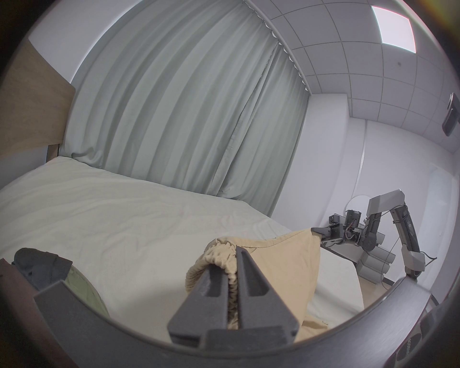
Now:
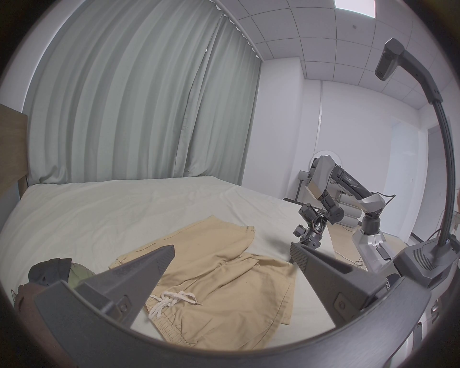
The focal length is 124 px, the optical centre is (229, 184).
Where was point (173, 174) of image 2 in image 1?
[207, 191]
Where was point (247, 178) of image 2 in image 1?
[278, 213]
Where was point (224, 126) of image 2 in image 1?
[266, 154]
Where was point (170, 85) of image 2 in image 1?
[223, 103]
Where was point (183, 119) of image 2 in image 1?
[229, 139]
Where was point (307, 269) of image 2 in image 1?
on the gripper
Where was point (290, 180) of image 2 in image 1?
[321, 222]
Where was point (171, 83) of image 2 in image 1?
[225, 101]
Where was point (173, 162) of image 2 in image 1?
[210, 179]
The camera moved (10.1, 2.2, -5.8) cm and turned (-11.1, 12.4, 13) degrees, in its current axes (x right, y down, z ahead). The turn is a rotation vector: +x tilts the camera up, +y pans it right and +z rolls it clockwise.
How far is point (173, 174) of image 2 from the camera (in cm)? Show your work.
Same point in image 1: (207, 191)
Lens distortion: small
With the camera's turn undone = (207, 191) rotated by (11.1, -12.4, -13) degrees = (177, 175)
Shift in x = 177 - 173 = 4 px, too small to triangulate
Depth by eye ≈ 128.3 cm
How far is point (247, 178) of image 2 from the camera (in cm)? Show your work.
Same point in image 1: (278, 213)
Lens distortion: small
With the camera's turn undone = (278, 213) rotated by (11.1, -12.4, -13) degrees = (251, 180)
Shift in x = 251 - 247 = 4 px, too small to triangulate
Depth by eye ≈ 234.8 cm
